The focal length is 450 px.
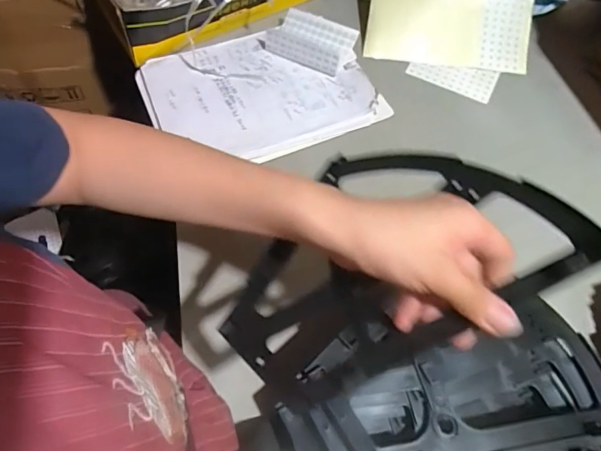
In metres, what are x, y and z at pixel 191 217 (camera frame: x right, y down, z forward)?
(-0.088, -0.007, 0.350)

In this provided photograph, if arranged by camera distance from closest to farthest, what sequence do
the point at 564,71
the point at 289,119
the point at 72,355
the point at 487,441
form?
the point at 72,355
the point at 487,441
the point at 289,119
the point at 564,71

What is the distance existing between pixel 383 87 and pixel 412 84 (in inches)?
1.83

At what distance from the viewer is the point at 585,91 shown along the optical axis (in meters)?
0.808

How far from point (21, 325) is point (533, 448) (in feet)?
1.417

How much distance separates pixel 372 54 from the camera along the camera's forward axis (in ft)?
2.384

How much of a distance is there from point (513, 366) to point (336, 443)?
0.185 m

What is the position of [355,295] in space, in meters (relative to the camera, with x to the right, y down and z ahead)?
(0.039, 0.052, 0.369)

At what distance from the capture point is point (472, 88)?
71.2 cm

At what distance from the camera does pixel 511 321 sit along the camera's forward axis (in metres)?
0.323

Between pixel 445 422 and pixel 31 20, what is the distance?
86.7 cm

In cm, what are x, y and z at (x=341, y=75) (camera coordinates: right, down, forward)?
(5.7, -22.9, 68.1)

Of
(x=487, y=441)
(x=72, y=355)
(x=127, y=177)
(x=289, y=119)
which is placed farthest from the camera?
(x=289, y=119)

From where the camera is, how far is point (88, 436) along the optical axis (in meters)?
0.219

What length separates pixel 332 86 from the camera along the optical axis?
0.672 meters

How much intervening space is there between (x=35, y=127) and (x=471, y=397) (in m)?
0.440

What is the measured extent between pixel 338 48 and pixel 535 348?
47.0cm

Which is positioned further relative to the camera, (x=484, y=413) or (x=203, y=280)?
(x=203, y=280)

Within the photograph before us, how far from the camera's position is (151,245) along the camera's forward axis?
0.863 metres

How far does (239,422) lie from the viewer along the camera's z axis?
19.14 inches

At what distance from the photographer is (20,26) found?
73.4cm

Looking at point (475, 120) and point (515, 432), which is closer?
point (515, 432)

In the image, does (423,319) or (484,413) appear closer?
(423,319)
